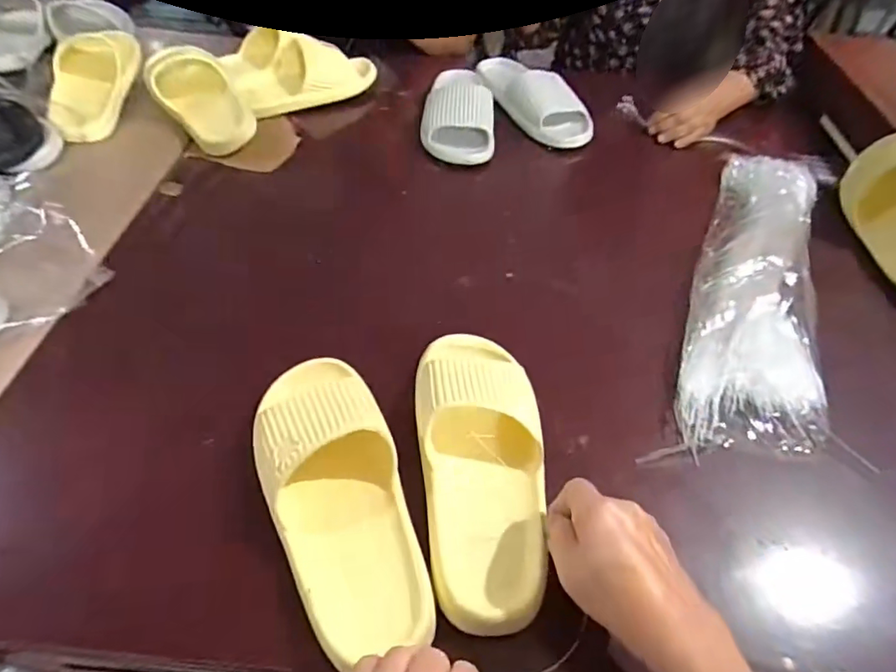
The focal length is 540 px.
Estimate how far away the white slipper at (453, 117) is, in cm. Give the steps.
Opposite edges: (457, 69), (457, 165)
Actual size across the view: about 15.1 cm
Size in pixels = 165 - 69 = 96 px
Distance = focal length * actual size / size in pixels = 540 * 15.1 / 96 = 84.9 cm
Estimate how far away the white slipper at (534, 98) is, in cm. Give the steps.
Opposite edges: (499, 57), (579, 148)
Actual size across the view: about 19.5 cm
Size in pixels = sqrt((579 - 499)^2 + (148 - 57)^2) = 121 px
Distance = focal length * actual size / size in pixels = 540 * 19.5 / 121 = 87.0 cm
